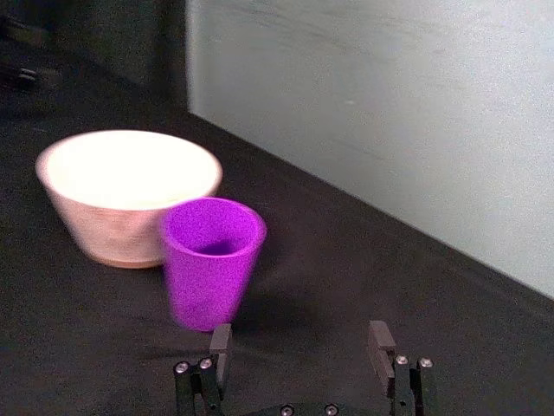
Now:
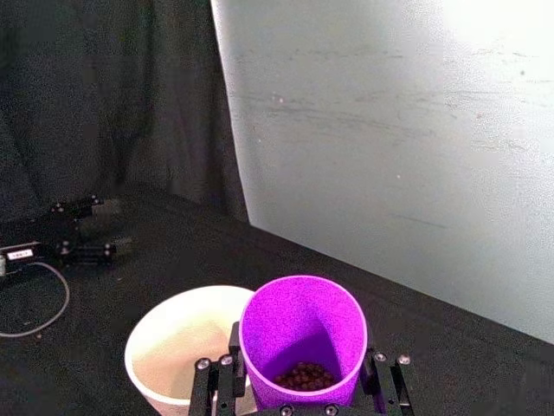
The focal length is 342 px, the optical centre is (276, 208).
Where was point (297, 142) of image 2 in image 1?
[256, 49]
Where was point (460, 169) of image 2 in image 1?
[406, 103]
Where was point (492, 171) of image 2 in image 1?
[434, 109]
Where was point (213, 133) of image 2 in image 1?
[166, 17]
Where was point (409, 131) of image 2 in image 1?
[369, 56]
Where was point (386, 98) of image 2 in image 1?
[355, 15]
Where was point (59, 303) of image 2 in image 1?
out of view
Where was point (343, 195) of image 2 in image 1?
[291, 114]
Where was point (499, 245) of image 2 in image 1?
[421, 182]
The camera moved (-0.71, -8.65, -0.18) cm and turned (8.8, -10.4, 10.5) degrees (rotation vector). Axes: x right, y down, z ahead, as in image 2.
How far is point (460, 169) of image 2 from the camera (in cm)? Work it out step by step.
Same point in image 1: (406, 103)
Lens distortion: small
Without the rotation = (406, 103) rotated by (-8.8, 10.4, -10.5) degrees = (457, 123)
Shift in y = 123 - 169 = -46 px
Pixels from centre = 123 - 208 = -85 px
Depth = (focal length * move down - pixels from centre * move ahead) / shift = (342 * (-8.65) - (-85) * (-0.18)) / (-46) = (-2958.3 - 15.3) / (-46) = -2973.6 / (-46) = 64.6 cm
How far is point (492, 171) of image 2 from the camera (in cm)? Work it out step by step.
Same point in image 1: (434, 109)
Lens distortion: small
Without the rotation = (434, 109) rotated by (-8.8, 10.4, -10.5) degrees = (490, 122)
Shift in y = 122 - 171 = -49 px
Pixels from centre = 122 - 208 = -86 px
Depth = (focal length * move down - pixels from centre * move ahead) / shift = (342 * (-8.65) - (-86) * (-0.18)) / (-49) = (-2958.3 - 15.48) / (-49) = -2973.78 / (-49) = 60.7 cm
